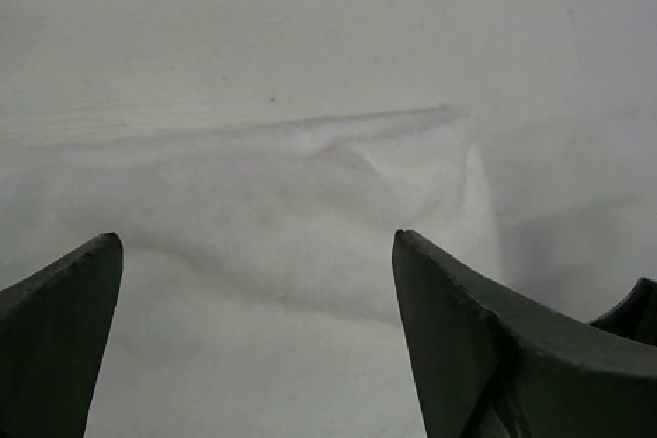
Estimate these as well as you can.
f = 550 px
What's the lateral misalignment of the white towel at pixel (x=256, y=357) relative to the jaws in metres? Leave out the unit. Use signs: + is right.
-0.010

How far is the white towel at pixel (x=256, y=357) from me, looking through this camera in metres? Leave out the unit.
0.306

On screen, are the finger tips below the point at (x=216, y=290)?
no

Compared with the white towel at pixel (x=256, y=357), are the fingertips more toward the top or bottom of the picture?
top

